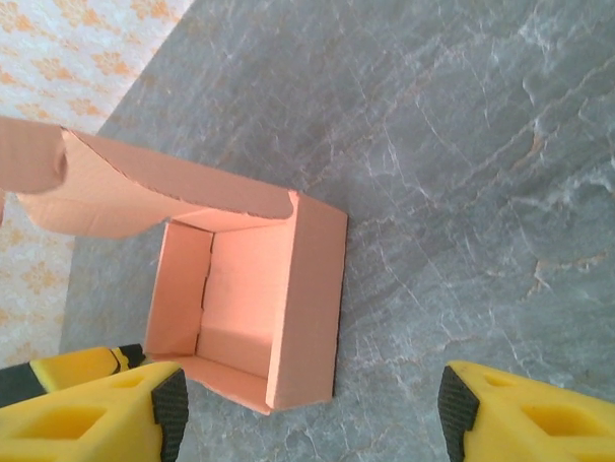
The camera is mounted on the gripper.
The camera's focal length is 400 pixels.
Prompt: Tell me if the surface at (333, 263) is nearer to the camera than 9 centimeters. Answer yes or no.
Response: No

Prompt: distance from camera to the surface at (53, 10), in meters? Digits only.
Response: 0.502

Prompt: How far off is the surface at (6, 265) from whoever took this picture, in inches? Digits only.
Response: 27.3

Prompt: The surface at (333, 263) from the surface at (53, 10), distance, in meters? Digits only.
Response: 0.535

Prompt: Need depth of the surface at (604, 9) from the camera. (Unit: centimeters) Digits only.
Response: 14.6

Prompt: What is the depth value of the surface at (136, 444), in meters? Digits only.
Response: 0.070

